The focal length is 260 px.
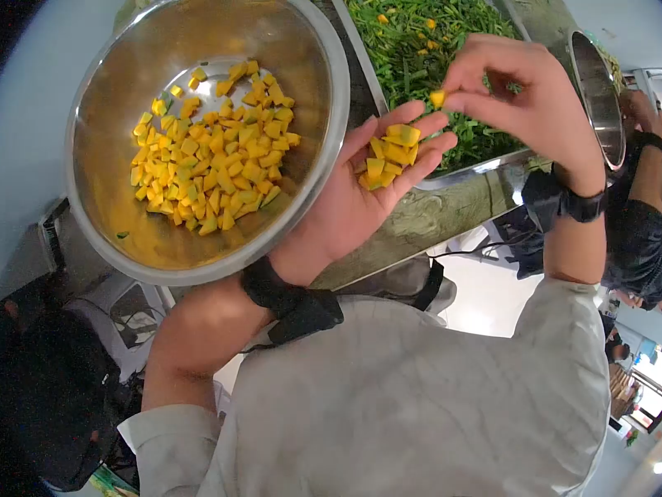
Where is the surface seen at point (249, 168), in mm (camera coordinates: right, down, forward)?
(-80, -76, 229)

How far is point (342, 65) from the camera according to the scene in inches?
6.10

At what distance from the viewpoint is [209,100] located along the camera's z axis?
0.238 metres

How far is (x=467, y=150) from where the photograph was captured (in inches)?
10.59

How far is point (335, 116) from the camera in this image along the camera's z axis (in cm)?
16.5

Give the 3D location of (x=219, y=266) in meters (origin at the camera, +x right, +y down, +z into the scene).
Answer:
(-0.083, 0.014, 0.177)

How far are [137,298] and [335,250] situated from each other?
242 mm

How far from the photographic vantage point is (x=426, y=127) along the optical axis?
193 millimetres

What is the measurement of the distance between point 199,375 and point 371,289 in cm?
28.8

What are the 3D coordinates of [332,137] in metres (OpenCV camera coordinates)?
(0.000, -0.078, 0.169)

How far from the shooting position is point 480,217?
0.329m

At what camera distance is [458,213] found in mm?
319

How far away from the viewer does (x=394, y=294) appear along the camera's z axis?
408 mm

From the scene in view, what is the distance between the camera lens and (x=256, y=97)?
0.781 feet
